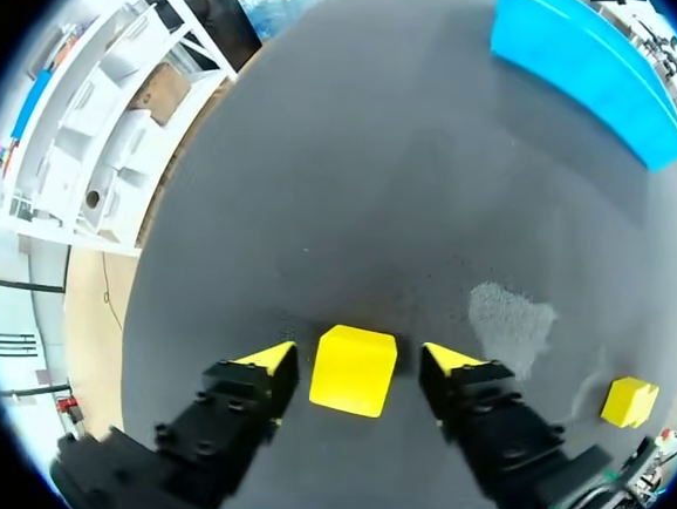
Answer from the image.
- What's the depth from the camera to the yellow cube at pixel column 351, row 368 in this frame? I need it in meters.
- 0.086m
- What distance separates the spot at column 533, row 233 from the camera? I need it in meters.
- 0.106m
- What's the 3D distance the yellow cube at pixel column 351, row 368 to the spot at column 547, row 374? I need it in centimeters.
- 11.9cm
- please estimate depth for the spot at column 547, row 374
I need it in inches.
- 3.6in
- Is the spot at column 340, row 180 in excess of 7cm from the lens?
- yes
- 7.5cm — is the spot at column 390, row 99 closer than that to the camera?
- no
